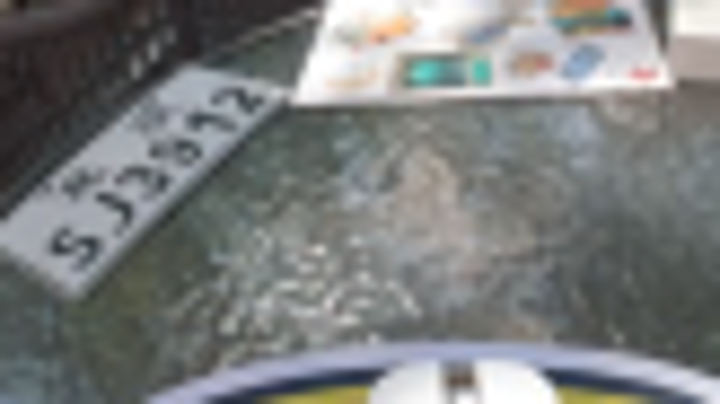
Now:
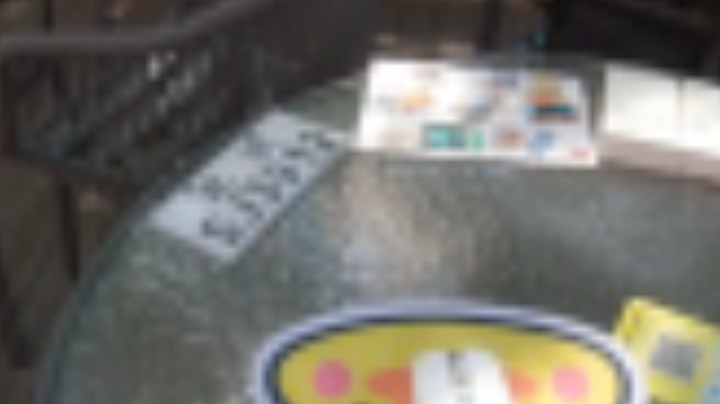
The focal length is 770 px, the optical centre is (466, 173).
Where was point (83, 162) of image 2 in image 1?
hidden
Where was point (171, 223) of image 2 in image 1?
[11, 243]
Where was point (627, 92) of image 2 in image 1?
out of view
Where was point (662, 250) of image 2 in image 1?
out of view
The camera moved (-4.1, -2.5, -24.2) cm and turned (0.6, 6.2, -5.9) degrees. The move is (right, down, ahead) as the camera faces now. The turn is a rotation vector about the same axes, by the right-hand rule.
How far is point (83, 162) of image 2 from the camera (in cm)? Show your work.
Match in image 1: hidden, so can't triangulate
Estimated depth ≈ 109.8 cm
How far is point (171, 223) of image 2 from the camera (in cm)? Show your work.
Match in image 1: (11, 243)
Lens distortion: too large to triangulate
Estimated depth ≈ 55.4 cm
